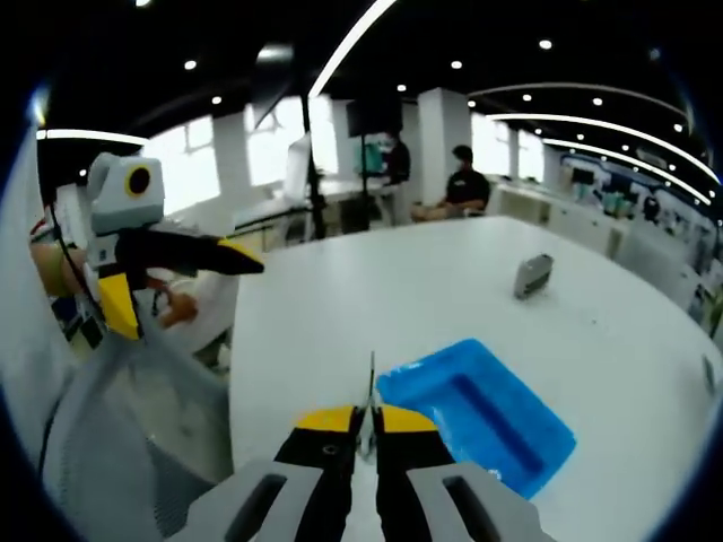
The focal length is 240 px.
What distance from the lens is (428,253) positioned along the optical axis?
0.60 m

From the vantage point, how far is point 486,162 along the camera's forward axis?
4.08 m

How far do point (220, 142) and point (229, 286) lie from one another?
368.9 centimetres

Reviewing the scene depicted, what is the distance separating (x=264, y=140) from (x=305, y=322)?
160.55 inches

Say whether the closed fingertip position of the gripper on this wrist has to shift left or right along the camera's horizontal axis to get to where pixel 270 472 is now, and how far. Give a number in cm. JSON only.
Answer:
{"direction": "left", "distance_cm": 3.0}

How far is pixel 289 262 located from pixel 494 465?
23.42 inches

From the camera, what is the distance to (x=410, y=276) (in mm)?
494

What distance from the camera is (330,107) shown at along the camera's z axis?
3.29 meters

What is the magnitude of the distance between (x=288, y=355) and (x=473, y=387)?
0.792 feet

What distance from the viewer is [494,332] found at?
0.32 metres

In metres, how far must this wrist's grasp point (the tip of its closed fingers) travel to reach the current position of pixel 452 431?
0.14

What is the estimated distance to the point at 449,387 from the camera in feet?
0.80

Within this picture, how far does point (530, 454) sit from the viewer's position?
145 mm

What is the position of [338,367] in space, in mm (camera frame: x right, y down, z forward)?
(-33, 101, 289)

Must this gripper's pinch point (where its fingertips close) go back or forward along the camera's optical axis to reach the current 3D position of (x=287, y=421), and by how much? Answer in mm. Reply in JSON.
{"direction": "forward", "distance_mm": 93}

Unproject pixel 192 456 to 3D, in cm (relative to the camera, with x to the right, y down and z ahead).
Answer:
(-18.1, 17.8, 15.4)

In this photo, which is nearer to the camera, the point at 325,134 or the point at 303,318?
the point at 303,318

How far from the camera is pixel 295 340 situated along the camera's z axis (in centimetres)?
33.6

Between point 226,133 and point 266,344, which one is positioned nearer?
point 266,344

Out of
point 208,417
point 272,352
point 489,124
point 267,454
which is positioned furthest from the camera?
point 489,124

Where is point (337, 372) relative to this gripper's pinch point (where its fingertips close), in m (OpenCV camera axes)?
(-0.038, 0.043, 0.157)

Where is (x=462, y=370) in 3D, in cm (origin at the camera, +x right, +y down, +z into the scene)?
(11.2, 9.5, 24.6)

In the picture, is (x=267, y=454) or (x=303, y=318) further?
(x=303, y=318)

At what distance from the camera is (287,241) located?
2121 mm

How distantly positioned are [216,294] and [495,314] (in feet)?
2.95

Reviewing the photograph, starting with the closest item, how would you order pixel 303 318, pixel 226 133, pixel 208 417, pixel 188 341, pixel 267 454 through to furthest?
pixel 267 454, pixel 208 417, pixel 303 318, pixel 188 341, pixel 226 133

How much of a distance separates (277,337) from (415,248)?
43.0 cm
